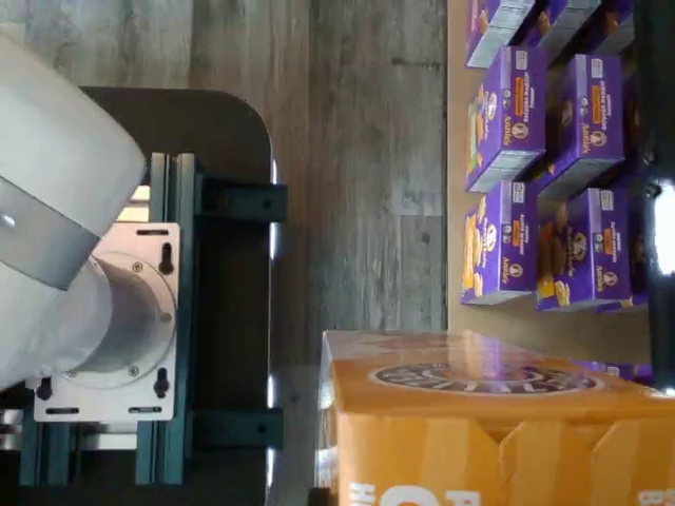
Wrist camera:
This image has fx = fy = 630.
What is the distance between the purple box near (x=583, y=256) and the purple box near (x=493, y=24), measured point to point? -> 14.0 inches.
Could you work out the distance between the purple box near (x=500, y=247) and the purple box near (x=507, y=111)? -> 6.9 inches.
